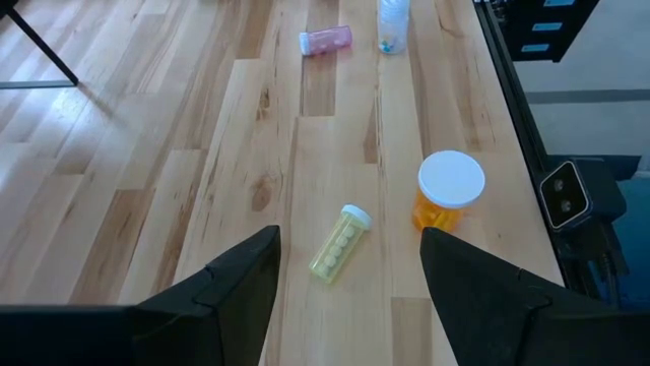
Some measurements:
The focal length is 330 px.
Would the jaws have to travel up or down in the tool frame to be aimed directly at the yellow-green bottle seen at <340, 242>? down
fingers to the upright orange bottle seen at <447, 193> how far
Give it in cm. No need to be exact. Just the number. 14
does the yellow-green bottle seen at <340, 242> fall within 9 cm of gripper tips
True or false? False.
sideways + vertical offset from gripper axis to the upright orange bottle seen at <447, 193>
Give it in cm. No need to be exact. right 7 and down 3
